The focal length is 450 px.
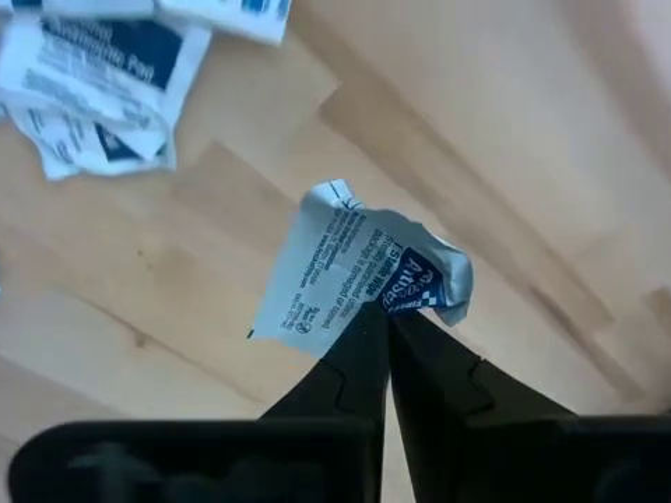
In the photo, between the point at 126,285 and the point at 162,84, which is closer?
the point at 162,84

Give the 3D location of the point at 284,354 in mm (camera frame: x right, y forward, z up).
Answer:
(-24, 217, -48)

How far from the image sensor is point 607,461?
0.036 metres

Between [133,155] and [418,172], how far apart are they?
0.343ft

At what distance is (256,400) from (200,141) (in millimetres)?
130

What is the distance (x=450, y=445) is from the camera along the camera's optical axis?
0.063 metres

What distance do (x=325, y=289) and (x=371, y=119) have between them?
0.253ft

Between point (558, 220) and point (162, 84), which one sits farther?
point (558, 220)

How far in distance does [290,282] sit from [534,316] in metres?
0.153

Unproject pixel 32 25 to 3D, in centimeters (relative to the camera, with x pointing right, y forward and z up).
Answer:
(-8.8, 13.7, 6.6)

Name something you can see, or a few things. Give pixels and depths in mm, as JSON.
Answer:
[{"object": "crumpled white-and-blue packet", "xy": [362, 266], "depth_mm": 116}]

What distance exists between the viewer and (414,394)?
8.0cm

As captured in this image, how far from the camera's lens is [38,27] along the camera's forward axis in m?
0.137

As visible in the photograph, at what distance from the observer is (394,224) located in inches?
4.45

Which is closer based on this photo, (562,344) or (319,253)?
(319,253)

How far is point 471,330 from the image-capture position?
0.223m

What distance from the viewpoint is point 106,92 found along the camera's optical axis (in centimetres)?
14.8

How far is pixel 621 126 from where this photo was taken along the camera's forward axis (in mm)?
179
